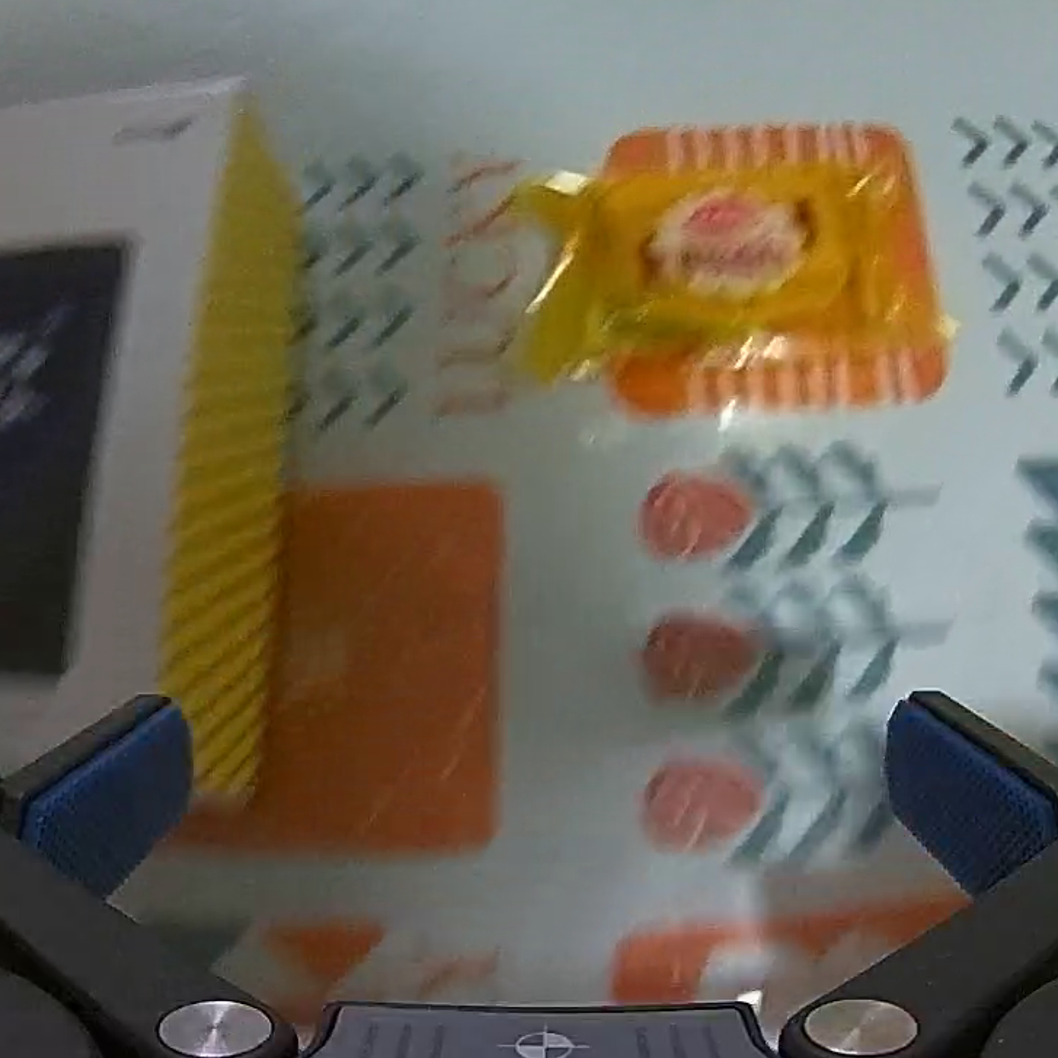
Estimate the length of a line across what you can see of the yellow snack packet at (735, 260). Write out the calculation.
Actual size ≈ 9.6 cm
Endpoints: (546, 278), (885, 246)
Size in the image = √((885 − 546)² + (278 − 246)²) = 341 px
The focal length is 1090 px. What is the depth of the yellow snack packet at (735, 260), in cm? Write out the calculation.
Depth = focal length × actual size / size in the image = 1090 × 9.6 / 341 = 30.7 cm
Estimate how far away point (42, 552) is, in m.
0.225
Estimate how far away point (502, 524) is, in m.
0.300
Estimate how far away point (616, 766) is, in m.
0.275
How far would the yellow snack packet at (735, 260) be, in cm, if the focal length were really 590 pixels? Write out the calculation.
Depth = focal length × actual size / size in the image = 590 × 9.6 / 341 = 16.6 cm
